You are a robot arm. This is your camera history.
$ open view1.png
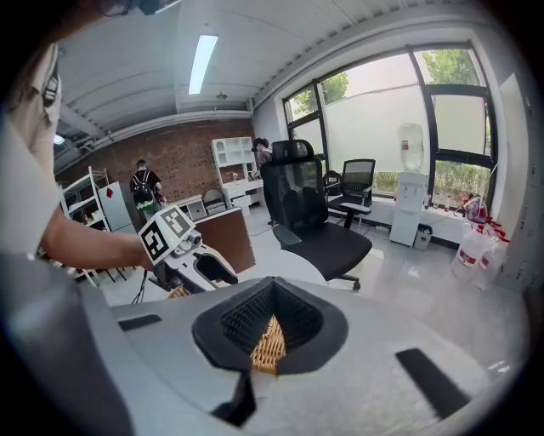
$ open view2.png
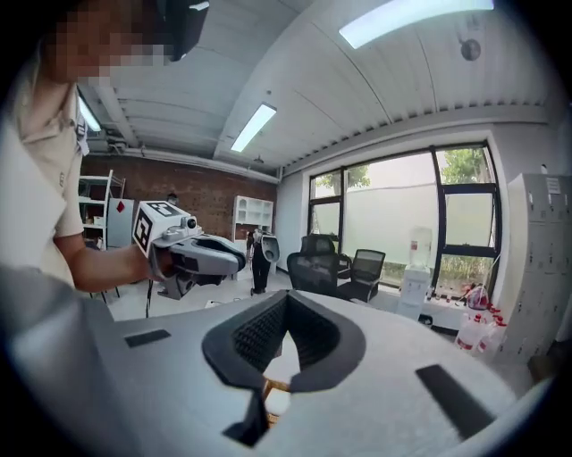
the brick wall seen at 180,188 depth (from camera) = 2.50 m
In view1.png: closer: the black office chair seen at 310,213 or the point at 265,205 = the black office chair seen at 310,213
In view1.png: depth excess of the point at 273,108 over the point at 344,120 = 0.73 m
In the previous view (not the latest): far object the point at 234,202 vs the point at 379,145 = the point at 234,202
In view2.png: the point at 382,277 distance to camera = 1.98 m
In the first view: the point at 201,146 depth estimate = 2.67 m
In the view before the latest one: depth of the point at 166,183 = 2.39 m
